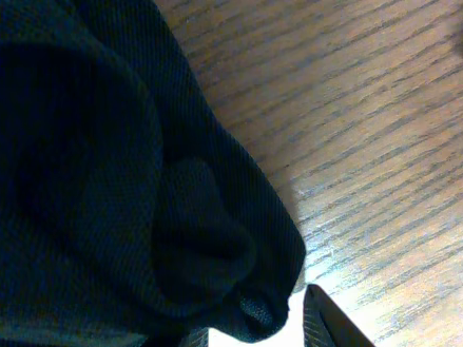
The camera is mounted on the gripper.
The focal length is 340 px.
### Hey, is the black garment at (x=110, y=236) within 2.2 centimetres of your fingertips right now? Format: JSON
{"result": false}

